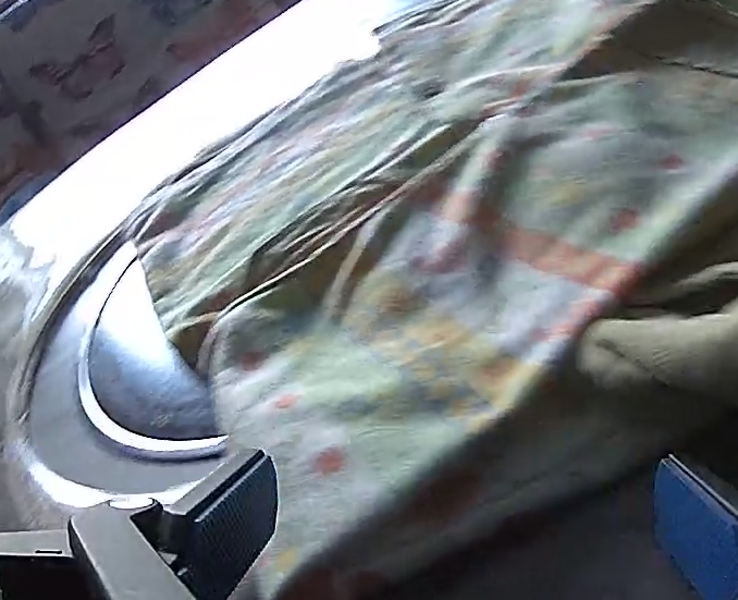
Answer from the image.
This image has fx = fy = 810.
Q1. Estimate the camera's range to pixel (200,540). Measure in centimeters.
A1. 11.4cm

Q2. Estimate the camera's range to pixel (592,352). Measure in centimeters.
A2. 17.8cm

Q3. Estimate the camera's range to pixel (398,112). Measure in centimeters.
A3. 38.0cm

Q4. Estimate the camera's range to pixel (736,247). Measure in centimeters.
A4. 18.6cm

